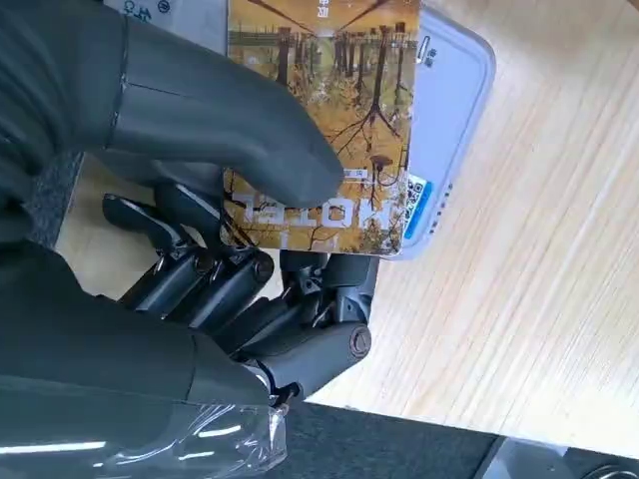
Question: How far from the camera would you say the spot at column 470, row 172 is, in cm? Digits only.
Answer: 19.8

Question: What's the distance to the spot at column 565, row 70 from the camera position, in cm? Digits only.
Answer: 19.5

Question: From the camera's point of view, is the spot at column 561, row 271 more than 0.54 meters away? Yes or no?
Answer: no

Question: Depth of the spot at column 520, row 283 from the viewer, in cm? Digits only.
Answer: 22.6

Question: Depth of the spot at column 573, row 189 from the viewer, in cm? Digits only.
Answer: 21.7

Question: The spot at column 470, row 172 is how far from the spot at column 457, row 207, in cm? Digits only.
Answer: 1.7

